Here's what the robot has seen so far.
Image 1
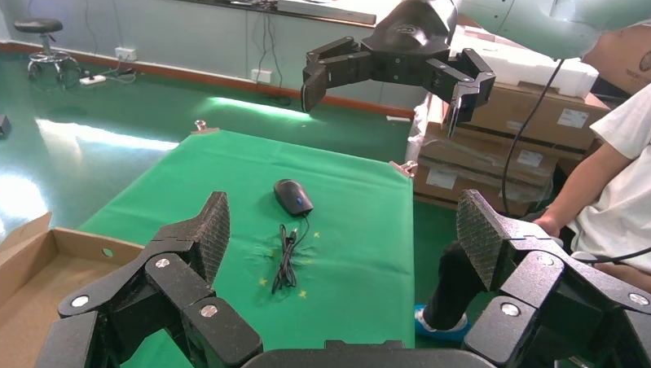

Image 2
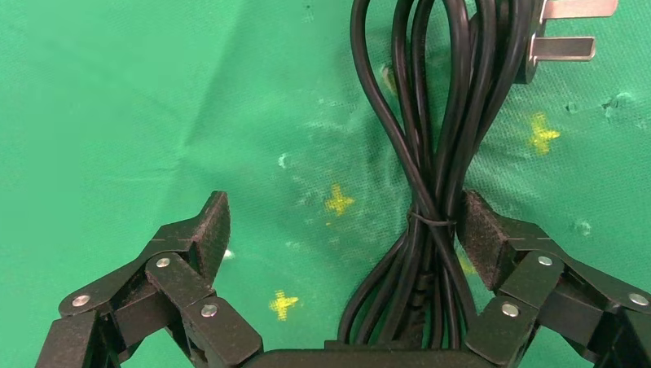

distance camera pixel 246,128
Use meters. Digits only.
0.2

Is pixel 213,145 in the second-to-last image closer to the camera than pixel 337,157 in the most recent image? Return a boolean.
false

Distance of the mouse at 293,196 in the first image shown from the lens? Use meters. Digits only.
0.7

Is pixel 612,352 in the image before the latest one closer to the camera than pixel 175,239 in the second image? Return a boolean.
true

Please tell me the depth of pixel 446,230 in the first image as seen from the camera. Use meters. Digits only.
2.0

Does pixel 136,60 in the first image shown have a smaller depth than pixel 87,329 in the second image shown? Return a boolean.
false

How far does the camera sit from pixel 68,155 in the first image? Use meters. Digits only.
2.2

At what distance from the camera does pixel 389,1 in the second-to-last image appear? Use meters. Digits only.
2.9

